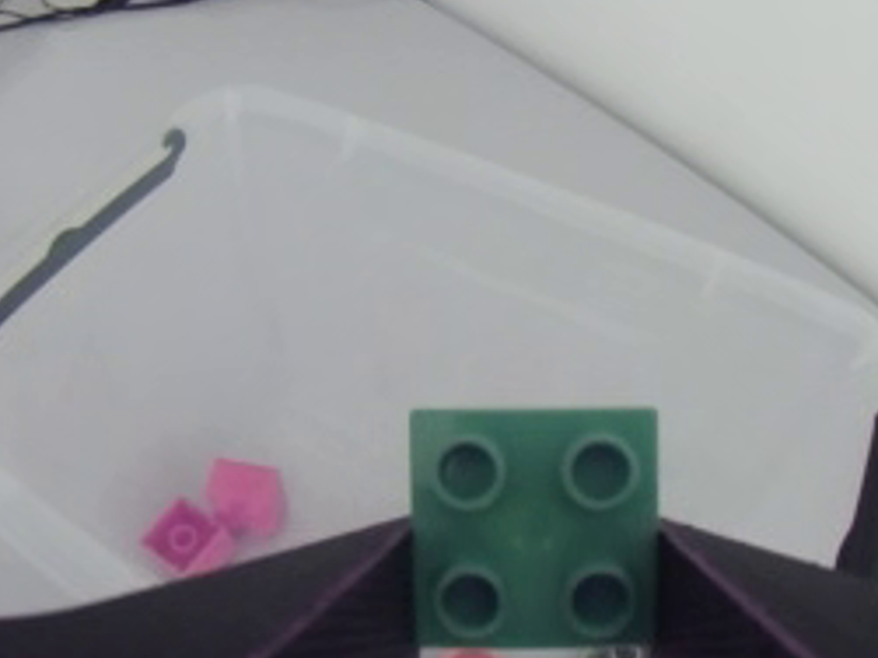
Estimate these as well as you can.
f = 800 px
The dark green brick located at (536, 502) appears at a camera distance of 3.8 inches.
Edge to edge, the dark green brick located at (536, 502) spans 1.2 inches.
